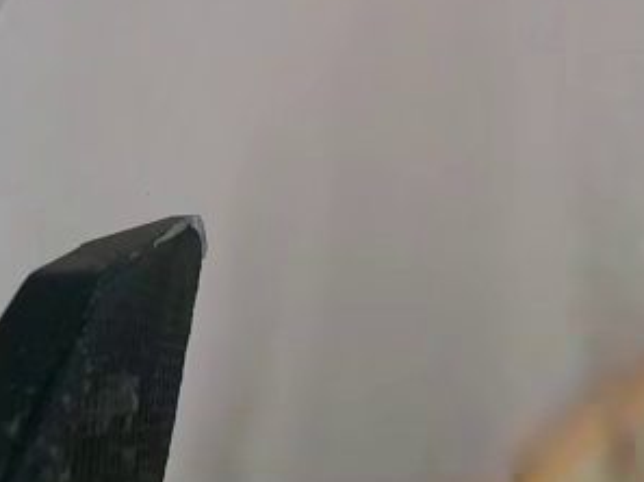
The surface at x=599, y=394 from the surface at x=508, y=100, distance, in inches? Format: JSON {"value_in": 3.5}
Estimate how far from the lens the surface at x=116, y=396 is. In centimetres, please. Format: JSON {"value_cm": 7.7}
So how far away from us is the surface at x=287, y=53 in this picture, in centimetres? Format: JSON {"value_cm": 26.5}
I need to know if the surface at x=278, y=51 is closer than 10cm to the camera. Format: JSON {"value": false}
